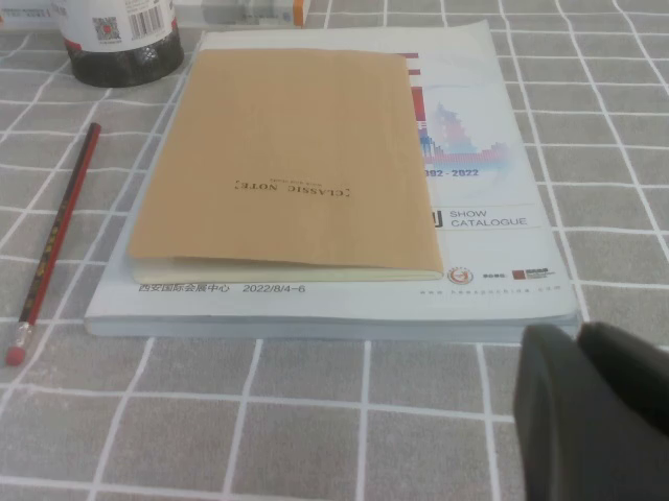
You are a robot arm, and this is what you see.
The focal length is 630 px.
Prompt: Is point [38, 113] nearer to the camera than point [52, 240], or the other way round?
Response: Point [52, 240].

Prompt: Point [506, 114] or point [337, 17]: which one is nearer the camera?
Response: Point [506, 114].

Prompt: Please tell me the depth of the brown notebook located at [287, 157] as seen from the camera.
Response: ~33.8 cm.

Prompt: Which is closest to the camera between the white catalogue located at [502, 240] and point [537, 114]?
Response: The white catalogue located at [502, 240].

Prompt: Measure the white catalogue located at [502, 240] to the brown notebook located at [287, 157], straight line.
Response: ~11.9 cm.

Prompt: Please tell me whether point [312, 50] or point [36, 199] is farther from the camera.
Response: Point [312, 50].

